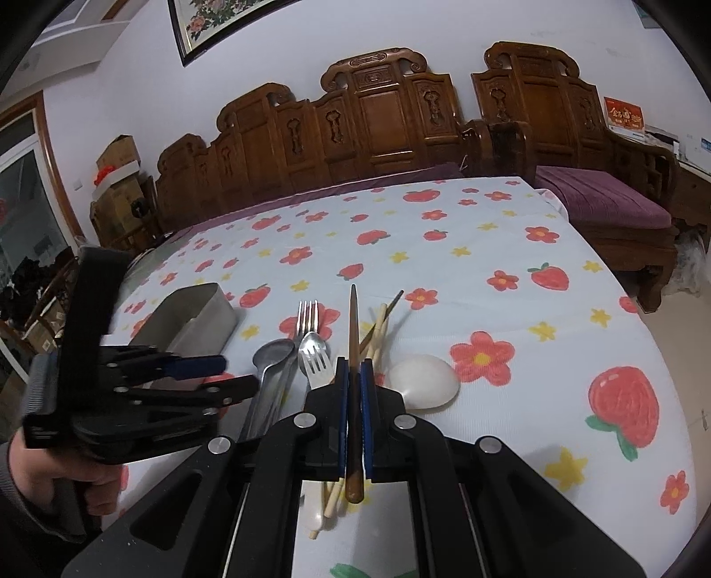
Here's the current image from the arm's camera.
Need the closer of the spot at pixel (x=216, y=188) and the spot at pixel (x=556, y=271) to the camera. The spot at pixel (x=556, y=271).
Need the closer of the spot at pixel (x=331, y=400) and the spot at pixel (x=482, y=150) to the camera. The spot at pixel (x=331, y=400).
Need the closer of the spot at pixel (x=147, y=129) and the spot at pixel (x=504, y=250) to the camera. The spot at pixel (x=504, y=250).
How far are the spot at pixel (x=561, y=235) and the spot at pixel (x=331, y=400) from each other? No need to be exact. Approximately 394 mm.
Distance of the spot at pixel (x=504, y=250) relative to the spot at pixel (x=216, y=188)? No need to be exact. Approximately 1696 mm.
